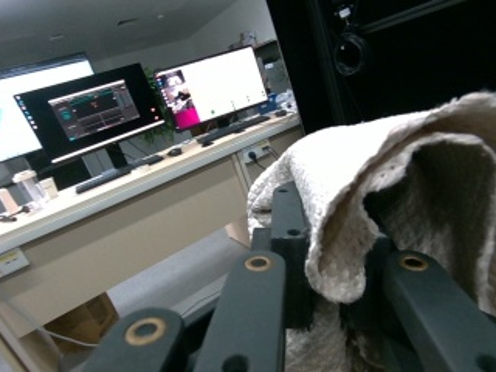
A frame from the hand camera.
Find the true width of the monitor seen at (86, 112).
0.35 meters.
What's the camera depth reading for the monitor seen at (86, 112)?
1.71 meters.
